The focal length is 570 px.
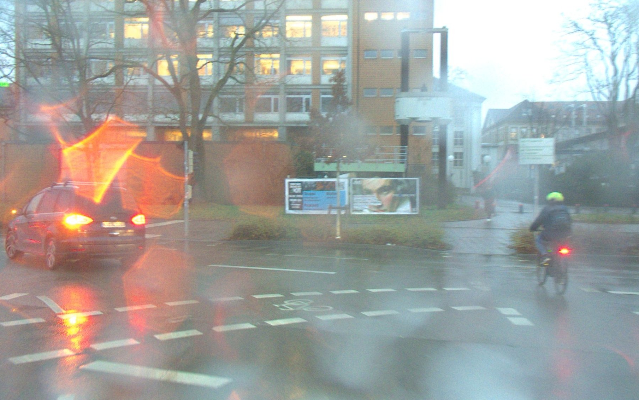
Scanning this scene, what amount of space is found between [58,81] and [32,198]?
2300 centimetres

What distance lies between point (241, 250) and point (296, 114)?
3868 cm

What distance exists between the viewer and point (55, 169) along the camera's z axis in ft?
155

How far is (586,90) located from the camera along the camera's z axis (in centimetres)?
4787

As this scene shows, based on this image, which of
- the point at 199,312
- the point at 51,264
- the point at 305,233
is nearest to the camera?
the point at 199,312

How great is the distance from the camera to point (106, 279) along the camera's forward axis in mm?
11595

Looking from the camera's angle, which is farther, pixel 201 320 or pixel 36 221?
pixel 36 221

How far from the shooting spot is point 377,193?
28.7 m

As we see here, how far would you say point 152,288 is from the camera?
9874 mm

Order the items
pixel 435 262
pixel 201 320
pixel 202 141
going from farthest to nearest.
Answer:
pixel 202 141 → pixel 435 262 → pixel 201 320

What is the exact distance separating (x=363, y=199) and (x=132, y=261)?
57.9 ft

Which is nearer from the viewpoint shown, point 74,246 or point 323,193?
point 74,246

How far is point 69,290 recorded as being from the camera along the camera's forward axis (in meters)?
11.2

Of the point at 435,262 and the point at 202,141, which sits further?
the point at 202,141

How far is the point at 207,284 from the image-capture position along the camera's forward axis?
1039 cm

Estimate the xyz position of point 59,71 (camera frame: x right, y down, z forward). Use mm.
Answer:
(-12807, -6015, 28264)

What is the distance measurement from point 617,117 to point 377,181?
91.9 feet

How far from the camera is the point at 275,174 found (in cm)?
4453

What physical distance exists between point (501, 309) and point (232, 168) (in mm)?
37999

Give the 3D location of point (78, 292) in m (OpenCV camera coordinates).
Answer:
(-4.75, 1.74, 11.35)

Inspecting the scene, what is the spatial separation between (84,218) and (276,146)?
33.2 meters

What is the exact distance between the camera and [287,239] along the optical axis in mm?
19892

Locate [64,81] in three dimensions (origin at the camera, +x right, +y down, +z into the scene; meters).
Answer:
(-13.00, -5.76, 29.28)
